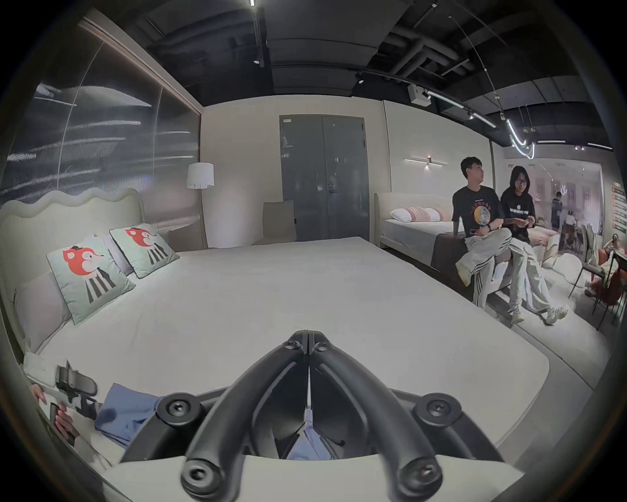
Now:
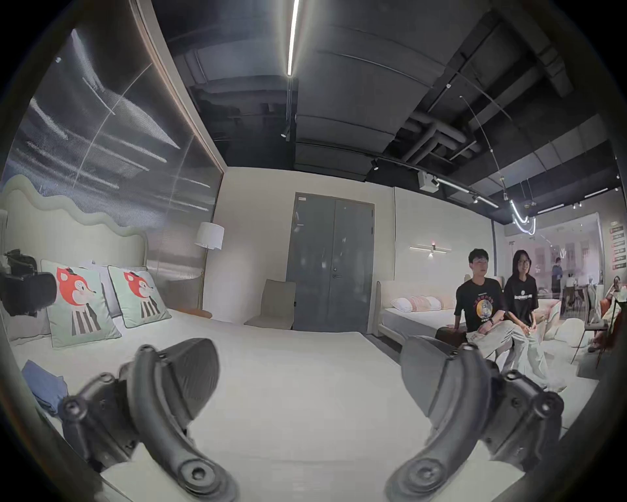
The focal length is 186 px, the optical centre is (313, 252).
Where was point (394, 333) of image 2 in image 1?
[396, 243]
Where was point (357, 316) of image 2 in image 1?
[358, 228]
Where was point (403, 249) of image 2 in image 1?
[398, 162]
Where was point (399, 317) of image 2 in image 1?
[398, 226]
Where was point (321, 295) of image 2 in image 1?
[320, 213]
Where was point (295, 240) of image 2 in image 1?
[286, 162]
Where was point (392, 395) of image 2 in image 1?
[395, 281]
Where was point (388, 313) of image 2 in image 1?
[388, 223]
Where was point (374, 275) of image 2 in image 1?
[370, 188]
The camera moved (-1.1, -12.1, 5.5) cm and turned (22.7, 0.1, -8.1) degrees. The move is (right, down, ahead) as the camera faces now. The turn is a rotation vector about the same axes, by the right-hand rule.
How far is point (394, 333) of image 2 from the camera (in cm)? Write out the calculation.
Same point in image 1: (396, 243)
Lens distortion: too large to triangulate
Depth by eye ≈ 225.4 cm
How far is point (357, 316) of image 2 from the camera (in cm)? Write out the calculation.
Same point in image 1: (358, 228)
Lens distortion: small
Corrected for the turn = (358, 228) rotated by (-22.7, -0.1, 8.1) degrees = (357, 310)
Disparity in y = 310 - 316 = -6 px, too small to triangulate
Depth by eye ≈ 296.2 cm
